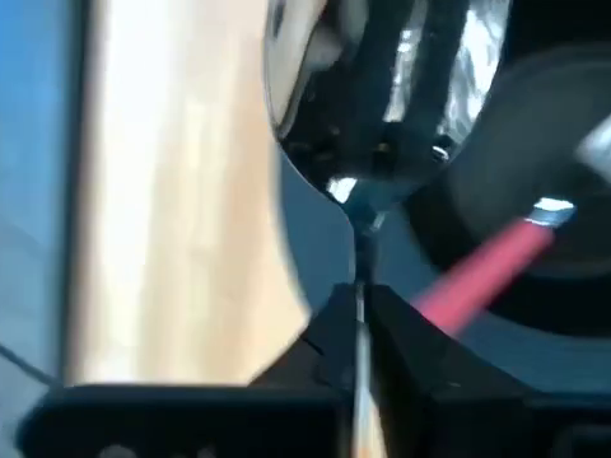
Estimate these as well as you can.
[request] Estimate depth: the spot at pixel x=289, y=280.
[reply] 339 millimetres from the camera.
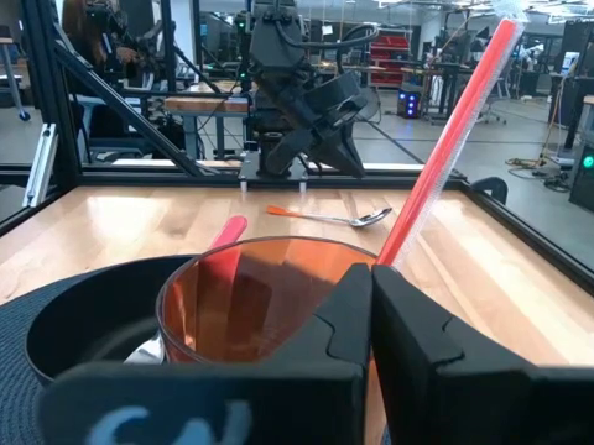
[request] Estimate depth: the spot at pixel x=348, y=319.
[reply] 73 millimetres from the camera.
